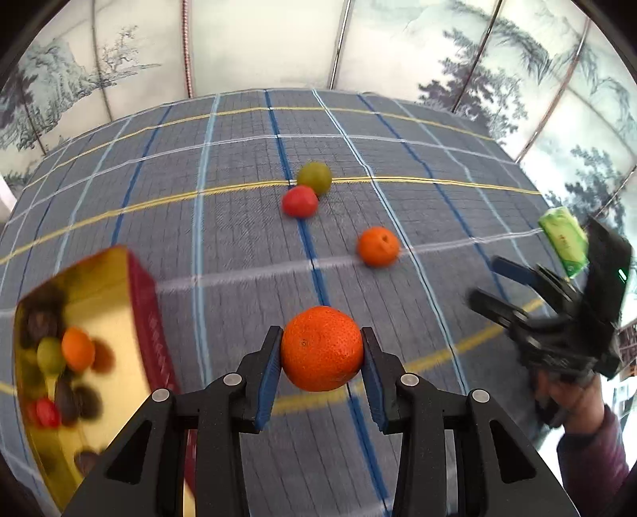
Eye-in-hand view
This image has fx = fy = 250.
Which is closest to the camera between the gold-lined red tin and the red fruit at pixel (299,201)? gold-lined red tin
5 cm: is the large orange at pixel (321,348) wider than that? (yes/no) no
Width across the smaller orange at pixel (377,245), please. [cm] 4.1
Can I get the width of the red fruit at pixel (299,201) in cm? 3.6
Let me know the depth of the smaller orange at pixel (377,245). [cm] 20.6
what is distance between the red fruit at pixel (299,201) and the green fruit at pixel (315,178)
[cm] 3.5
